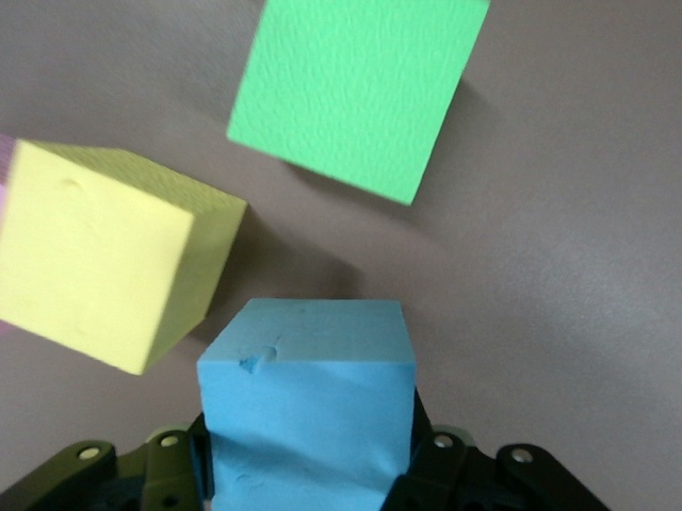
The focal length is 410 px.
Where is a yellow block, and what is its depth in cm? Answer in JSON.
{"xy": [108, 250], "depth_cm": 13.5}
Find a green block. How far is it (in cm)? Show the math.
Location: (357, 91)
Endpoints: (256, 33), (450, 104)
Apparent size = √((450 - 256)² + (104 - 33)²) = 207 px
Real size ≈ 5.9 cm
Distance from the camera = focal length × real size / apparent size = 410 × 5.9 / 207 = 11.7 cm
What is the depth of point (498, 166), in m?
0.180
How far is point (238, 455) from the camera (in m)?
0.117
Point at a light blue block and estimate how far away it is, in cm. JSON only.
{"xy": [304, 410], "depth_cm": 11.3}
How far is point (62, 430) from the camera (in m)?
0.216
